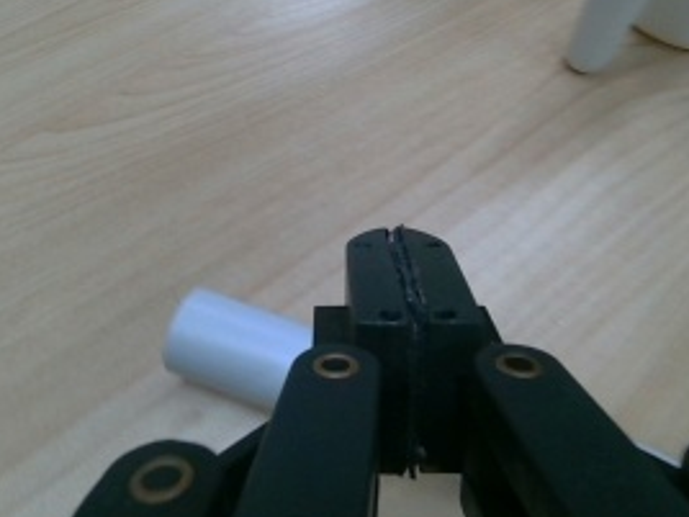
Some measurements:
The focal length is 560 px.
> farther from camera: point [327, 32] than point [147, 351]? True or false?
True.
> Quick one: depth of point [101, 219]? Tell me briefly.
Looks like 0.190 meters.
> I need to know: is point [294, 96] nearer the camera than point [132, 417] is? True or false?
False.
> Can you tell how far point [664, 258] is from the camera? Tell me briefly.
That's 0.187 meters.
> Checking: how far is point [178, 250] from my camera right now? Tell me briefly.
I'd estimate 0.185 meters.
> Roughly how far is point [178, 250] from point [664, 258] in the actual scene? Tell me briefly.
~0.162 meters
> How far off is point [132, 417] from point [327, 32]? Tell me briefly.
0.166 meters or so.
